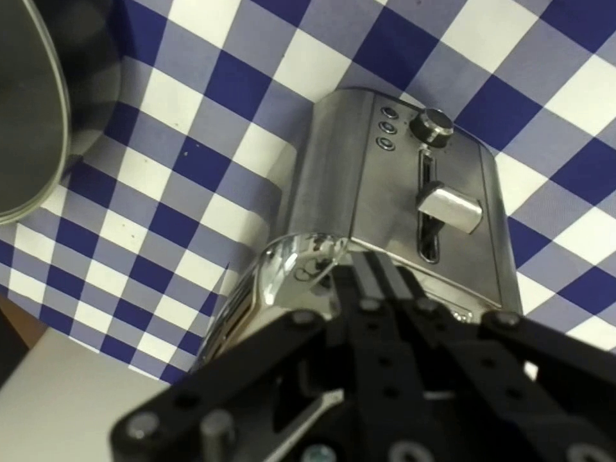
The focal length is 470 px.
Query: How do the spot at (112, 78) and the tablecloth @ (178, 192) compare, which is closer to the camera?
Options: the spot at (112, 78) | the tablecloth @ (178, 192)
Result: the spot at (112, 78)
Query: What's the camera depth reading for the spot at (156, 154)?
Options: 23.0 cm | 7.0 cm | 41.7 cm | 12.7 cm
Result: 41.7 cm
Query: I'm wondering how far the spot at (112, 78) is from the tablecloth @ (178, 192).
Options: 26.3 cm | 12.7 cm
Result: 12.7 cm
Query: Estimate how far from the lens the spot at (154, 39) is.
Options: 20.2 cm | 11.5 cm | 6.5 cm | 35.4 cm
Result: 35.4 cm
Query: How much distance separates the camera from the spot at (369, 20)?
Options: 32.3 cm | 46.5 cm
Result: 32.3 cm
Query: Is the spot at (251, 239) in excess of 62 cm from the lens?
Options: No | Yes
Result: No
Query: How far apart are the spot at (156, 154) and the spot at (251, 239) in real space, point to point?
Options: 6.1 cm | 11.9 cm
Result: 11.9 cm
